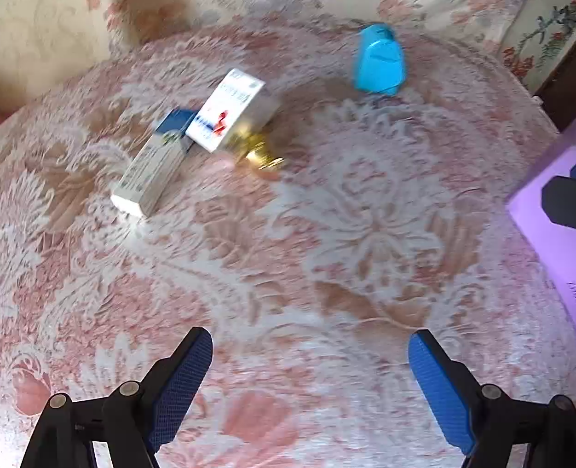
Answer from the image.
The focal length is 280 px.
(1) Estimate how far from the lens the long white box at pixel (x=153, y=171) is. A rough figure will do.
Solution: Depth: 21 centimeters.
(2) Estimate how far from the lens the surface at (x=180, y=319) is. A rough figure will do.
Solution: Depth: 19 centimeters.
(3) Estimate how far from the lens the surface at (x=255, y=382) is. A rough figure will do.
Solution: Depth: 17 centimeters.
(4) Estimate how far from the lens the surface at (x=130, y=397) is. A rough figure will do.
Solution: Depth: 6 centimeters.
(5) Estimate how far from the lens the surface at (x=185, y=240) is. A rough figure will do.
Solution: Depth: 21 centimeters.
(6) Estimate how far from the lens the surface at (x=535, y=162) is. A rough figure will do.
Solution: Depth: 29 centimeters.
